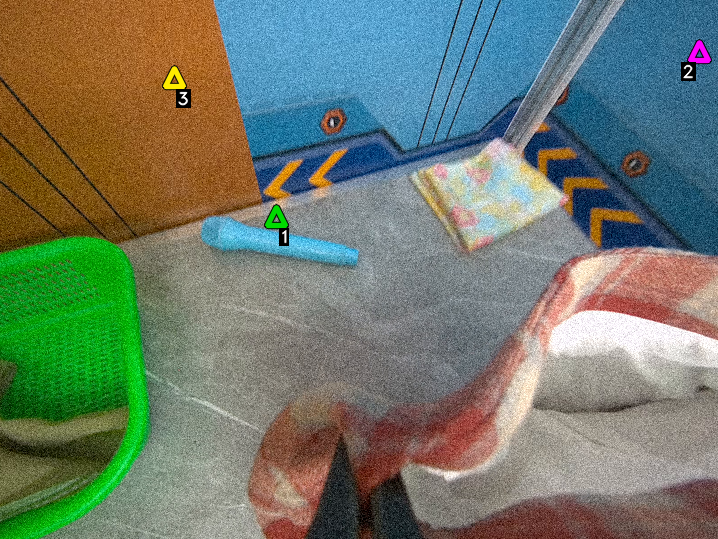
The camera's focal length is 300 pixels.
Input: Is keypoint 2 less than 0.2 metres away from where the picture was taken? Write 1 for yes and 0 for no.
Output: 0
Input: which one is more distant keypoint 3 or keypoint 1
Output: keypoint 1
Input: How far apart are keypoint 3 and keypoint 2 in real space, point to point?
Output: approximately 0.699 metres
